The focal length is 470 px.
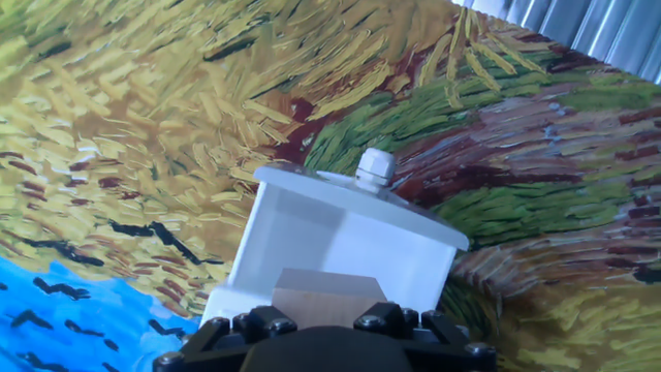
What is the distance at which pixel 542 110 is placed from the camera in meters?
0.52

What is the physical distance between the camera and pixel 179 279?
54.5 cm

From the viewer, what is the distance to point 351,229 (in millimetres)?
431

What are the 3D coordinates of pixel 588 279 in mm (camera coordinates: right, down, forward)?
(291, 112, 536)

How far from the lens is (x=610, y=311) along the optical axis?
53.9cm

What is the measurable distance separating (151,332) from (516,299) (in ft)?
1.40

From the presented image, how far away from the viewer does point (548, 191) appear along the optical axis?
52.6cm

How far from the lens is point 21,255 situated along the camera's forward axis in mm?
545

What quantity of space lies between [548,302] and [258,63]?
427 millimetres

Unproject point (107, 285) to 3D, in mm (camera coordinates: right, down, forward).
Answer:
(-263, 121, 547)

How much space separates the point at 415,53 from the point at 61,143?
0.41 m

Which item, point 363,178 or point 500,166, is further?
point 500,166

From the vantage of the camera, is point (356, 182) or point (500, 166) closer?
point (356, 182)

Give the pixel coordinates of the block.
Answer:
(322,296)

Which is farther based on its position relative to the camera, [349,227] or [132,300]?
[132,300]

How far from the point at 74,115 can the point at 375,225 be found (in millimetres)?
363

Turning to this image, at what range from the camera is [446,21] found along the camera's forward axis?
1.670 ft

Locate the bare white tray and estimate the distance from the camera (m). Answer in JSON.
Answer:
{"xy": [331, 243], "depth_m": 0.433}

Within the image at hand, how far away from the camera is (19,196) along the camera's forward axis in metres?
0.54
